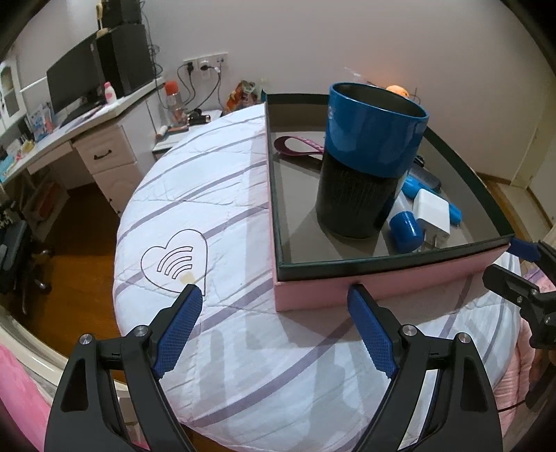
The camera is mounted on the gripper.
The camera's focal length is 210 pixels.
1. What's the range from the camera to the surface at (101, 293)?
The camera is 82.2 centimetres from the surface at (101, 293).
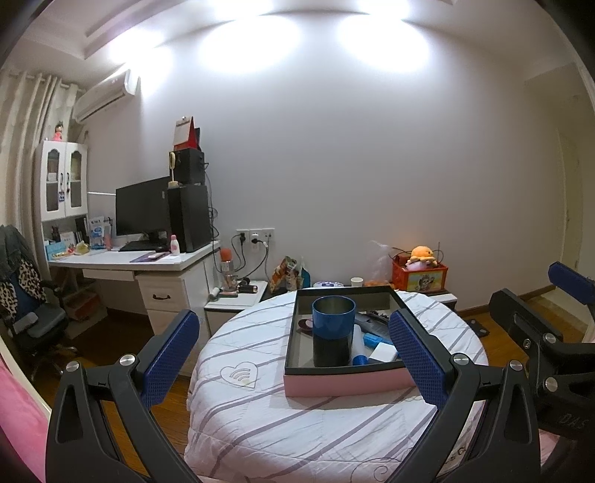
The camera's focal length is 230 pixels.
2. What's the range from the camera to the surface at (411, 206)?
The camera is 133.3 centimetres from the surface at (411, 206).
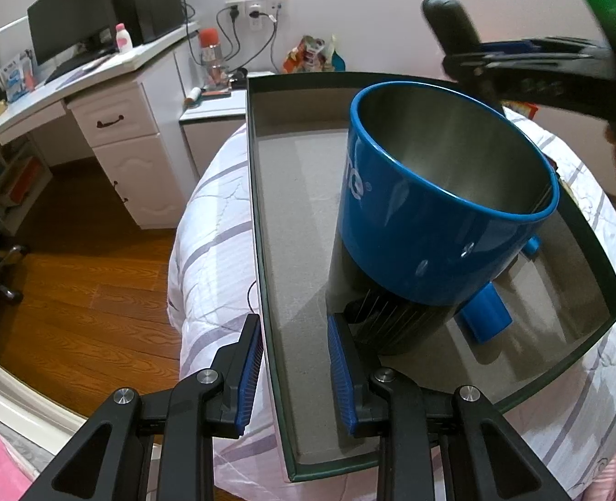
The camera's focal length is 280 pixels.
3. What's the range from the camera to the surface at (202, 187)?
The camera is 22.0 centimetres from the surface at (202, 187).
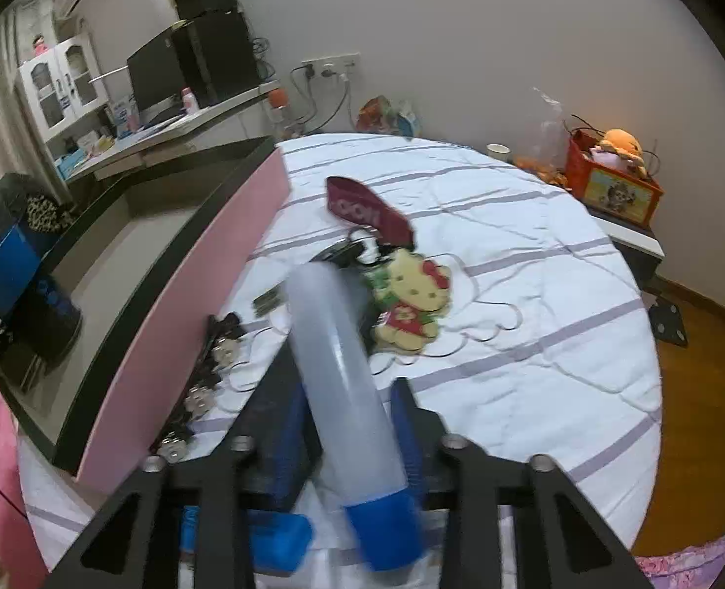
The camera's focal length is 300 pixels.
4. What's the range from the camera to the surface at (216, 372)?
The camera is 14.5 centimetres from the surface at (216, 372).
